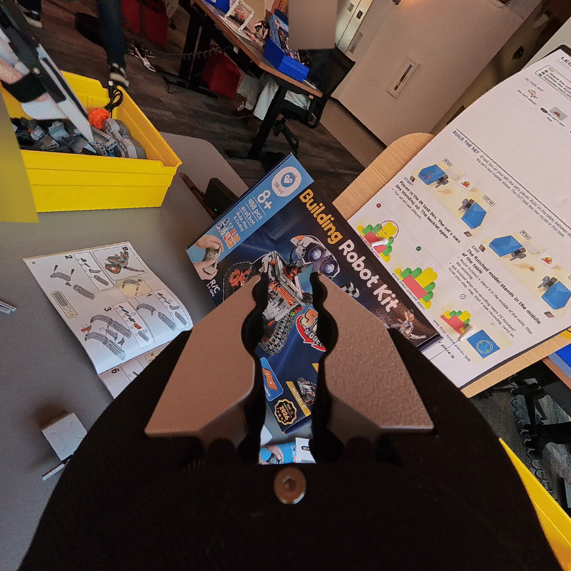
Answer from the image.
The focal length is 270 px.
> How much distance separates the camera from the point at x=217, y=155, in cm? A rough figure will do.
76 centimetres
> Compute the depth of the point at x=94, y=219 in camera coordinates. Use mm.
433 millimetres
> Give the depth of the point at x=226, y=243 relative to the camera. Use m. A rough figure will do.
0.42 metres
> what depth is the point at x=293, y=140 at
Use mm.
3231 millimetres
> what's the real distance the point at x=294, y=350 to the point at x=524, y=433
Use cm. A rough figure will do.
257 centimetres
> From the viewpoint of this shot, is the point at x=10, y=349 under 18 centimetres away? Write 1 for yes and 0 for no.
0
